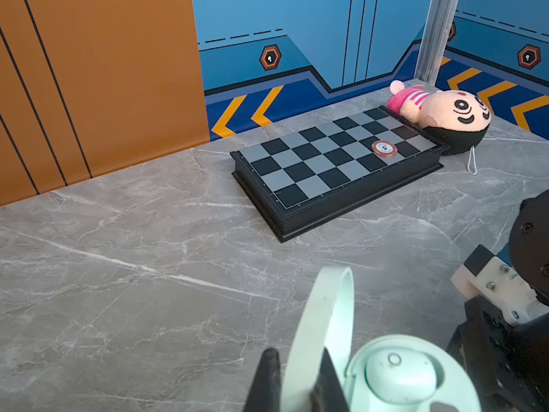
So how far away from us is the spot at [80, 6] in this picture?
437 mm
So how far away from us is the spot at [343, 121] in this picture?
592 mm
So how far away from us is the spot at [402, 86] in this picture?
620 mm
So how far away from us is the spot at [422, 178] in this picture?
538 mm
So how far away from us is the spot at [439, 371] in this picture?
114 mm
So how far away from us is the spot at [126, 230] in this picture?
468 mm
